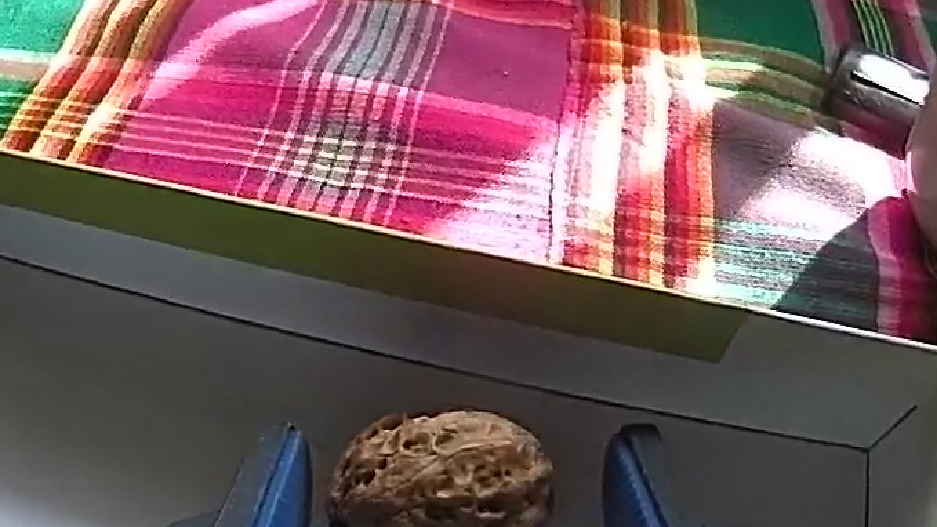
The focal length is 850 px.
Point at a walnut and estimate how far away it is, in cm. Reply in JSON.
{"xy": [439, 502], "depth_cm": 10.7}
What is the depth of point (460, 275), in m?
0.12
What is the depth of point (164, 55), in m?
0.20
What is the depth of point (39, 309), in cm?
15.0
